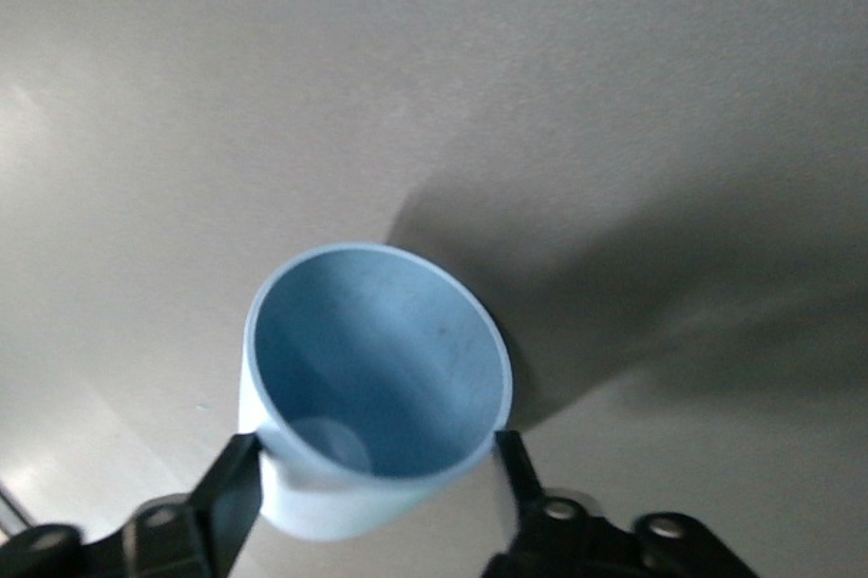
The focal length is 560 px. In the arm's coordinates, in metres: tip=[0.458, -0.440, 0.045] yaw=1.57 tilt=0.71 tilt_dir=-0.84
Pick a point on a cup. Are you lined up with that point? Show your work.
Cup: pixel (376, 395)
Spot straight below the gripper: (378, 480)
Error right in the image ≈ -0.023 m
Error up in the image ≈ -0.002 m
Image right, in the arm's axes = (cos(yaw), sin(yaw)) = (cos(1.57), sin(1.57)) = (0.001, 1.000)
Image up, in the arm's axes = (-sin(yaw), cos(yaw)) = (-1.000, 0.001)
Move = error right × image right + error up × image up = -0.023 × (0.001, 1.000) + (-0.002) × (-1.000, 0.001) = (0.002, -0.023) m
Target = tip + move = (0.458, -0.440) + (0.002, -0.023) = (0.460, -0.463) m
Length of the move = √(0.002² + (-0.023)²) = 0.023 m
Lined up (within 0.02 m)? 0.023 ≥ 0.02, so no
